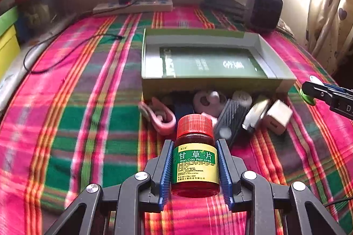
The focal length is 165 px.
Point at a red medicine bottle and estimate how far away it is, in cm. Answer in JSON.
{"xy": [195, 160], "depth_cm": 9.2}
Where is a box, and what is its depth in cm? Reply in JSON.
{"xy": [207, 61], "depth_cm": 28.0}
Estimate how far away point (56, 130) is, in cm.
15.2
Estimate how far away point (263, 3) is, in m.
0.385
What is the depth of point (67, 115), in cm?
17.0
